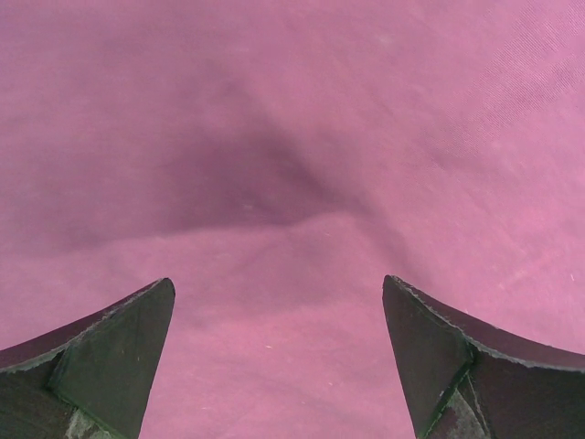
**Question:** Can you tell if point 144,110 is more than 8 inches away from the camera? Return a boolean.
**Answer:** false

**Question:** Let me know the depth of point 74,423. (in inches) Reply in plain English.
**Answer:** Looking through the camera, point 74,423 is about 3.1 inches away.

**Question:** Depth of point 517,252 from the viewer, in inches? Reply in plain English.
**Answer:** Point 517,252 is at a depth of 8.5 inches.

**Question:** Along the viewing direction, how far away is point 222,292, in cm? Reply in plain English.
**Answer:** Point 222,292 is at a depth of 19.8 centimeters.

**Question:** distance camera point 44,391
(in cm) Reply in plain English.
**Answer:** In camera coordinates, point 44,391 has a depth of 7.0 centimeters.

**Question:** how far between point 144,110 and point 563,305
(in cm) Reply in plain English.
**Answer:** The distance of point 144,110 from point 563,305 is about 28.6 centimeters.

